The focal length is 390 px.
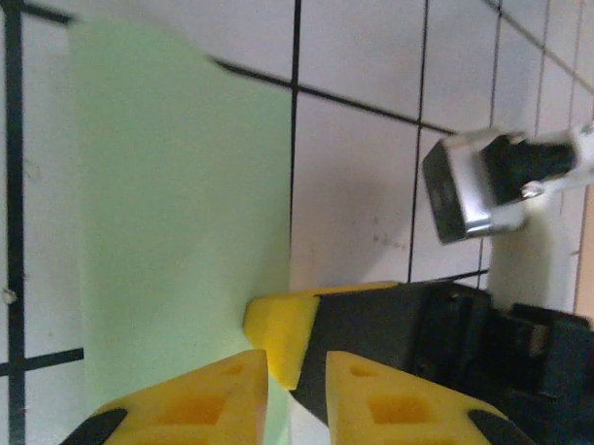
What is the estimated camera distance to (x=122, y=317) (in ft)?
0.412

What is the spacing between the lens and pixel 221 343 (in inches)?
5.98

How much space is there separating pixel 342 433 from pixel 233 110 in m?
0.120

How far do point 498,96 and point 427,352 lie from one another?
0.256 meters

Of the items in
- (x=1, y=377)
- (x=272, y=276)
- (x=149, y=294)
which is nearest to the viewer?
(x=1, y=377)

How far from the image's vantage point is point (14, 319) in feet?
0.347

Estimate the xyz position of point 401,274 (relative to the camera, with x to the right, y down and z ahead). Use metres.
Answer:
(0.063, 0.032, 0.233)

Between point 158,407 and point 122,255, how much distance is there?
0.238ft

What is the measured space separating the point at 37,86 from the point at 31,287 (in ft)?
0.186

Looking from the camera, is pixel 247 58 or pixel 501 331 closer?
pixel 501 331

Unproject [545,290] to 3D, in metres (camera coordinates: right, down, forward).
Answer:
(0.084, 0.023, 0.130)

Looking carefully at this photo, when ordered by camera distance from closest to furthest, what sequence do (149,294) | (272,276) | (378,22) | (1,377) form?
(1,377) < (149,294) < (272,276) < (378,22)

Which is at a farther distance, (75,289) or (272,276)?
(272,276)

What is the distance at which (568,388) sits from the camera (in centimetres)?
10.1

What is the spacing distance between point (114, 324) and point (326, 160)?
113 mm

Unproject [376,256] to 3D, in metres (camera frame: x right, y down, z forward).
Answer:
(0.044, 0.019, 0.215)

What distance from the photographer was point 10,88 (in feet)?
0.334

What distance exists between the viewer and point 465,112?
27.0 cm

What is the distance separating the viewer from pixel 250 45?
15.1 cm

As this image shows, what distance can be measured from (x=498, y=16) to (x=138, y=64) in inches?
11.17

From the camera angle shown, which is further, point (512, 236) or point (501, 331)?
point (512, 236)

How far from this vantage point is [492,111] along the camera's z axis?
0.982ft

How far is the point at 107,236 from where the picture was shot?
121 mm
